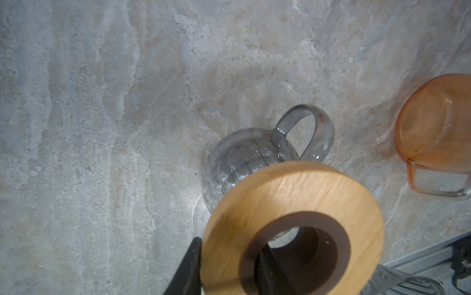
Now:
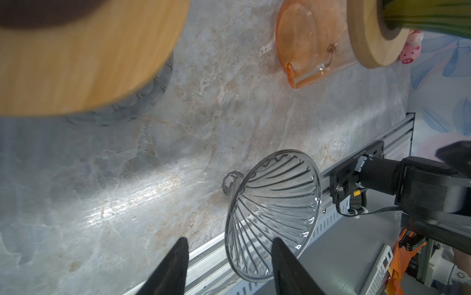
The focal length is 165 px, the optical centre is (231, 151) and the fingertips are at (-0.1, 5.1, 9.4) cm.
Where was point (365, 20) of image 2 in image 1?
out of view
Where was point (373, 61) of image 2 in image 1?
out of view
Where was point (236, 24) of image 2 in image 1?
[351, 128]
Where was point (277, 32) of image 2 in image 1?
[398, 120]
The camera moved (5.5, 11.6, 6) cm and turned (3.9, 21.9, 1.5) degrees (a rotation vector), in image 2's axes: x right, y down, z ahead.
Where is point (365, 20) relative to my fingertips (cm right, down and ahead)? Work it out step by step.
Same point in image 1: out of view, so can't triangulate
Estimated depth: about 12.5 cm
Right of the camera: about 10.2 cm
Down from the camera: about -9.3 cm
Offset = (right, down, depth) - fingertips = (10.2, -9.3, 12.5) - (-0.1, 5.1, 9.4) = (10.3, -14.4, 3.1) cm
Is that point where the fingertips would close? no
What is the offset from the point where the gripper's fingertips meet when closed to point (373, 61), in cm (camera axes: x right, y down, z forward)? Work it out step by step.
Same point in image 1: out of view, so can't triangulate
Estimated depth: about 14.5 cm
Right of the camera: about 12.5 cm
Down from the camera: about -7.4 cm
Offset = (right, down, depth) - fingertips = (12.5, -7.4, 14.5) - (-0.1, 5.1, 9.4) = (12.6, -12.5, 5.1) cm
Is that point where the fingertips would close? no
